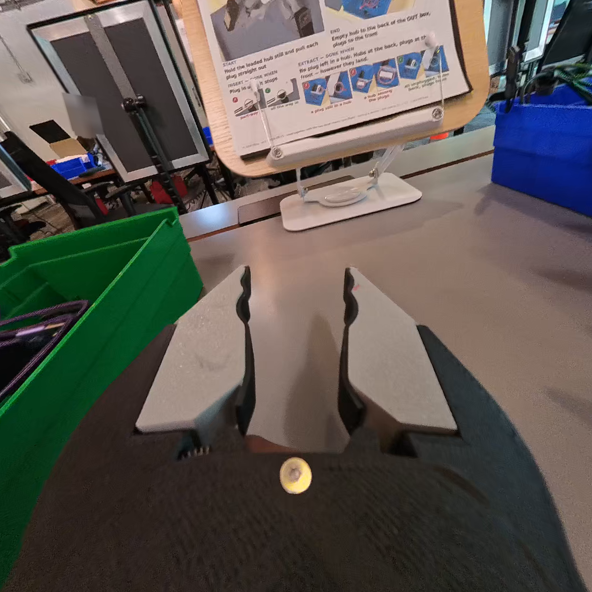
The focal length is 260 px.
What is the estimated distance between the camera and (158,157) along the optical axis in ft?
2.167

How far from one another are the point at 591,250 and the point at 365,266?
0.206m

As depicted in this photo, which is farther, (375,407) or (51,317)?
(51,317)

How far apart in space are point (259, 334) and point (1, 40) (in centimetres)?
791.3

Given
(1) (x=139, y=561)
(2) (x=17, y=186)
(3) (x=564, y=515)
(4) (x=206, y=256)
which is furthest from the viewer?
(2) (x=17, y=186)

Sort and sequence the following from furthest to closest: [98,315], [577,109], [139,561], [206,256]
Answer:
[206,256] → [577,109] → [98,315] → [139,561]

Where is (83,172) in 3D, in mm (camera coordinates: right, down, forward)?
(-1549, -903, 1919)

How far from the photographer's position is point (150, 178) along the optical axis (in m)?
0.721

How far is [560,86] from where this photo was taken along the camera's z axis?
0.344m

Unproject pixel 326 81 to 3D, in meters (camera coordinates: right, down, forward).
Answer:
(0.036, -0.258, 0.310)

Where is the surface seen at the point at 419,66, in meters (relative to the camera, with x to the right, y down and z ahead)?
(0.146, -0.271, 0.304)

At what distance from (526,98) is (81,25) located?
81.2 cm

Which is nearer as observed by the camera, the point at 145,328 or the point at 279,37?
the point at 145,328

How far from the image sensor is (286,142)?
0.318 metres

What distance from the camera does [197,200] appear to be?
130.41 inches

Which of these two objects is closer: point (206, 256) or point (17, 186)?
point (206, 256)

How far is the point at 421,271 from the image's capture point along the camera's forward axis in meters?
0.274

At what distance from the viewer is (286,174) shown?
5.941 feet

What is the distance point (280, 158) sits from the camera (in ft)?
1.021

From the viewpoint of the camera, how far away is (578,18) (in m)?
1.814

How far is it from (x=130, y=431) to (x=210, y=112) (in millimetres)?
374

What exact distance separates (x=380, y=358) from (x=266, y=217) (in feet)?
1.498

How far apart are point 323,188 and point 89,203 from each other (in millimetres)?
1509
